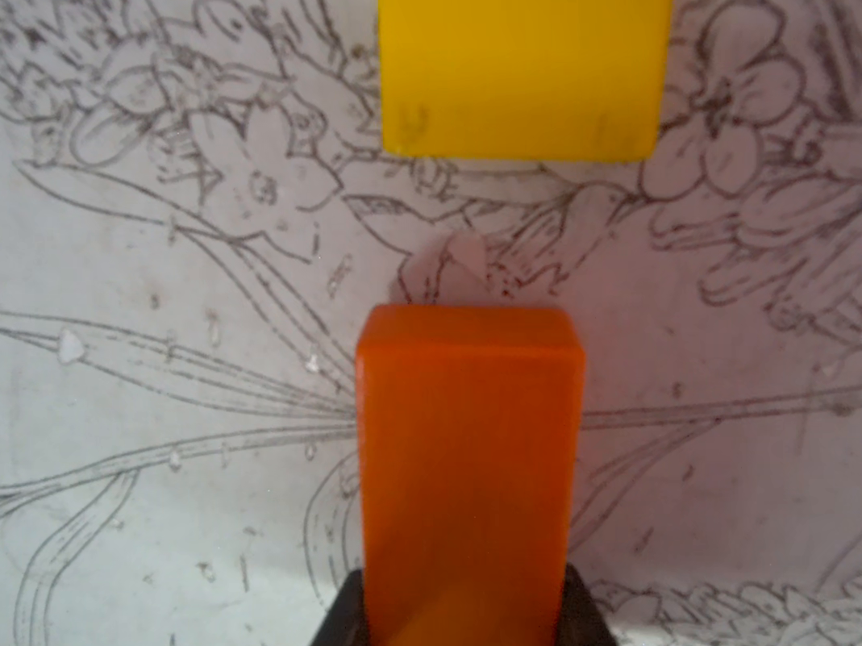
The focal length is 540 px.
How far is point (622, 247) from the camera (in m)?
0.078
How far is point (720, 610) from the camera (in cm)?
9.6
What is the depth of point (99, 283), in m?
0.088
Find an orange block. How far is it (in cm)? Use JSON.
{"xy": [443, 527], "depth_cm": 7.6}
